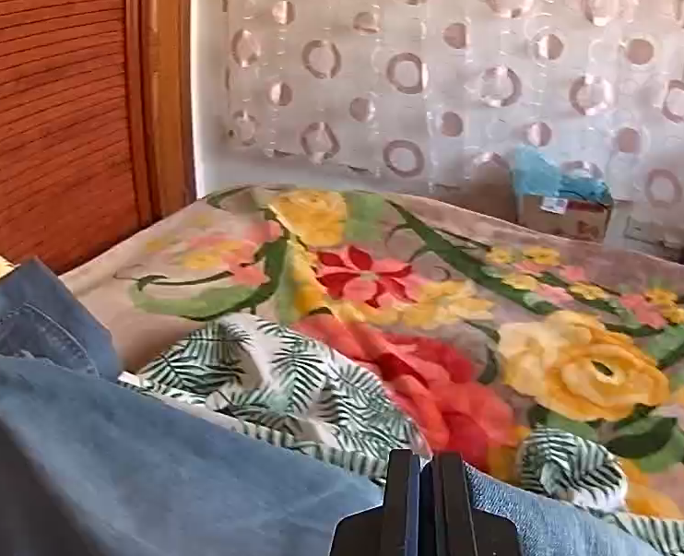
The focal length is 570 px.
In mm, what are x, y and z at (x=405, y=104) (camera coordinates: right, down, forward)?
(201, -586, 1924)

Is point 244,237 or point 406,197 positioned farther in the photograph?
point 406,197

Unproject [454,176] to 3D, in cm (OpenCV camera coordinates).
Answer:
(37.6, -34.7, 195.8)

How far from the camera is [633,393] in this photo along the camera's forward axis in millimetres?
815

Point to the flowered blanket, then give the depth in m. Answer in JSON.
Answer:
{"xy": [520, 359], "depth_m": 0.887}

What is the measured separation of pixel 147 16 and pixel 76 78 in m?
0.23

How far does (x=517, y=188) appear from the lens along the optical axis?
5.836 ft

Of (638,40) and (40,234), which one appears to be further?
(638,40)

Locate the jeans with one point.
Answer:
[133,507]

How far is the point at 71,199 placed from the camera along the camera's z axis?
1087 millimetres

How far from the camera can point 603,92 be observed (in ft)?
5.49

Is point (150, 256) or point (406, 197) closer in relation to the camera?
point (150, 256)

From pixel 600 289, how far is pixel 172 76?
173.9 cm

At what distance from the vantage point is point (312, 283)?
1030 mm

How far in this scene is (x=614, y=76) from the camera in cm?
163.6

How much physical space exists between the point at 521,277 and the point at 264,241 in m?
0.51

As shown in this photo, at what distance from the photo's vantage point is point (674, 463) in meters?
0.68

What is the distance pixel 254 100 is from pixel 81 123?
1.14 meters

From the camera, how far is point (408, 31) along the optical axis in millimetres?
1816
